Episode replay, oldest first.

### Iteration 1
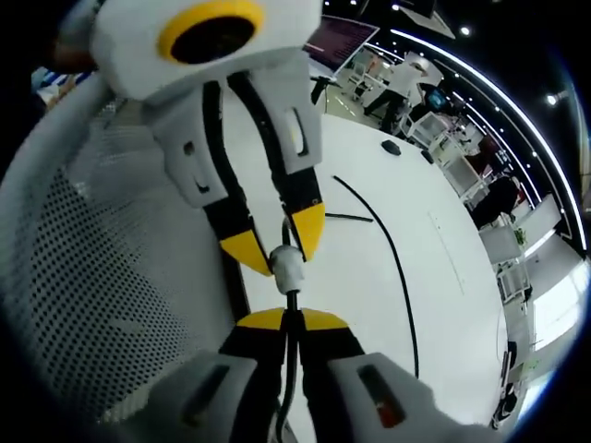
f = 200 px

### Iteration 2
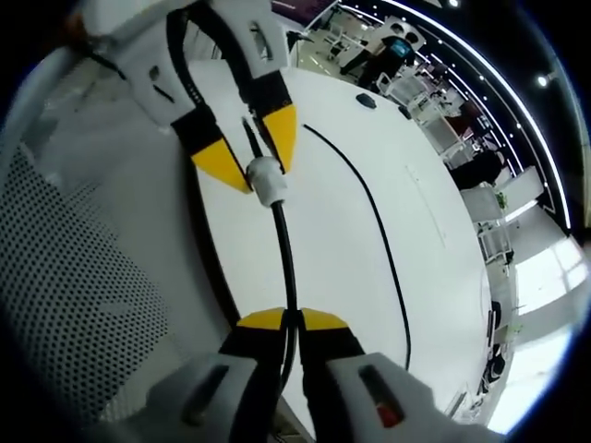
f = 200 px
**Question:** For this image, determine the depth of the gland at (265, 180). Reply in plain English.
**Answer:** 4.2 in or so.

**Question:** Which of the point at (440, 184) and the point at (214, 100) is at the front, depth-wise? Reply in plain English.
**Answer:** The point at (214, 100) is closest.

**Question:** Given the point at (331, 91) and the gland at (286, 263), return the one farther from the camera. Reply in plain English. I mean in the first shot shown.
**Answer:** Probably the point at (331, 91).

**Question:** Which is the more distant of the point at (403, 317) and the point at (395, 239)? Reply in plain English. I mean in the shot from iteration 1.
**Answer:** The point at (395, 239), I'd say.

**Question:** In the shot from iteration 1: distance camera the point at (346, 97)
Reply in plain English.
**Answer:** Somewhere near 156.5 in.

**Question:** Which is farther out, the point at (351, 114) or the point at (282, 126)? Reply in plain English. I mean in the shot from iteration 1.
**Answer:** Farther: the point at (351, 114)

